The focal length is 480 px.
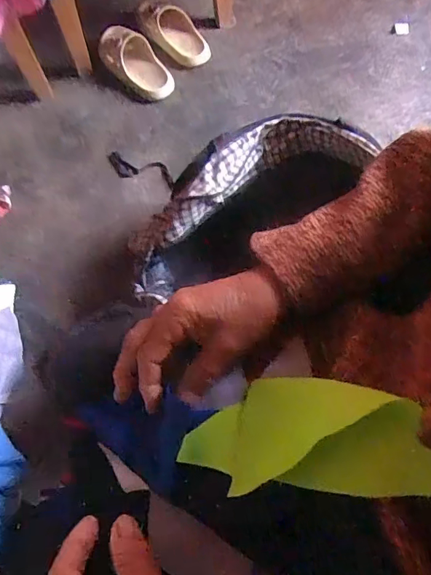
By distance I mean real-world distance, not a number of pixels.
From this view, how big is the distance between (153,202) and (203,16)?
0.588 m

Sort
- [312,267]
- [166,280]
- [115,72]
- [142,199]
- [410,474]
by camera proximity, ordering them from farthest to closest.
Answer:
1. [115,72]
2. [142,199]
3. [166,280]
4. [312,267]
5. [410,474]

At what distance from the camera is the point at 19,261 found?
2.971 feet

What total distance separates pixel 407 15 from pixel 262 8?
13.78 inches

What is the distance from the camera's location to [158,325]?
0.350 m

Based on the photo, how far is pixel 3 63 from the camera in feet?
2.988

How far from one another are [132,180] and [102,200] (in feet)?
0.236

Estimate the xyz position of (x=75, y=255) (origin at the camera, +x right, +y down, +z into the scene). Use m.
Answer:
(-0.264, -0.060, 0.921)

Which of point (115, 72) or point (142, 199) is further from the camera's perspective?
point (115, 72)

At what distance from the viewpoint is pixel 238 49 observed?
109.2 cm

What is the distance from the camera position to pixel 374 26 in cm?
109.1

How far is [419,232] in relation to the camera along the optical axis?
33.4cm

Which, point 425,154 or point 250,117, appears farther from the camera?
point 250,117

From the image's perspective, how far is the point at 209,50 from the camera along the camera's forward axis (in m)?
1.057

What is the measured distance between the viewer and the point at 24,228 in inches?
36.23

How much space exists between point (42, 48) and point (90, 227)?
1.307ft

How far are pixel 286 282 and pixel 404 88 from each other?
0.872 m

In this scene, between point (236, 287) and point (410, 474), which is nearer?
point (410, 474)

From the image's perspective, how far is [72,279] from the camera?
0.919 m

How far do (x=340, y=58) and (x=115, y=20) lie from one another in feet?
1.704

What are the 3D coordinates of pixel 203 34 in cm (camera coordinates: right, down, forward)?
(-2.5, -54.7, 103.8)

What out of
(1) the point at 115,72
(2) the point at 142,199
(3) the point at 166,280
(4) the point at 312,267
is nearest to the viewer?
(4) the point at 312,267

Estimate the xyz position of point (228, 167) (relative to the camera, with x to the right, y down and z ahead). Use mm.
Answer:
(21, -188, 750)
